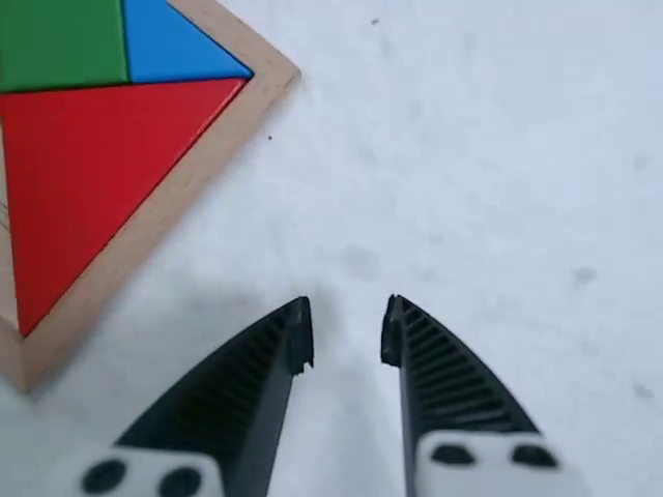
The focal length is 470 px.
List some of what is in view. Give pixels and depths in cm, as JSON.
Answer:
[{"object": "red triangle", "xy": [93, 175], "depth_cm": 12.7}, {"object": "bare white table", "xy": [496, 154], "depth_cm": 14.5}, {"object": "tray", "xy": [176, 196], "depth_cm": 12.9}]

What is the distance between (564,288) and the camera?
14.7 centimetres

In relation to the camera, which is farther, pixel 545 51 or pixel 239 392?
pixel 545 51

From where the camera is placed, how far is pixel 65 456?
137 mm

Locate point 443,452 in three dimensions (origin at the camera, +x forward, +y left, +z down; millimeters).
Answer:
(74, -16, 32)

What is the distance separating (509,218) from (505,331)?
35mm

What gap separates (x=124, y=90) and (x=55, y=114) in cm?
1.9

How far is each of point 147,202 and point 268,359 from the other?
0.059m

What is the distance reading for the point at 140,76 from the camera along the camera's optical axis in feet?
0.416

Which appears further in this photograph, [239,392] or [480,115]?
[480,115]

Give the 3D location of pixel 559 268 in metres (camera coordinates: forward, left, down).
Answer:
(0.147, -0.068, 0.006)

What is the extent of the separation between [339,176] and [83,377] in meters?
0.096

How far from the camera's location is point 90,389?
137 millimetres

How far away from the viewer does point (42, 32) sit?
0.408 ft

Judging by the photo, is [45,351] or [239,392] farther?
[45,351]

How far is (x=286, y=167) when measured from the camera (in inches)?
5.50

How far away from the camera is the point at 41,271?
0.127 meters

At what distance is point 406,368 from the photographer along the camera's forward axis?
97mm
